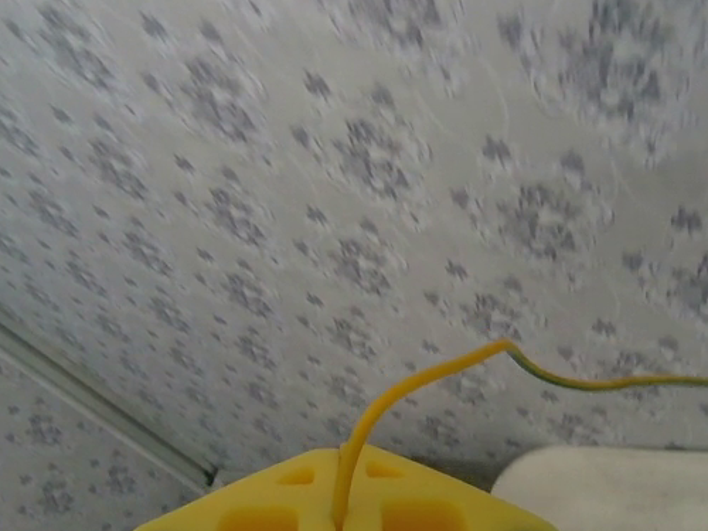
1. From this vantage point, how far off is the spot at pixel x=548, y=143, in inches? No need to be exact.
The z-distance from the camera to the spot at pixel x=548, y=143 is 9 inches.
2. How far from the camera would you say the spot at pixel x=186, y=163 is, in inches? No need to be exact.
From where the picture was taken, the spot at pixel x=186, y=163 is about 13 inches away.
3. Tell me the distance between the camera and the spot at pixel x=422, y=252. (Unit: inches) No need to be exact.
As far as I can tell, the spot at pixel x=422, y=252 is 12 inches from the camera.
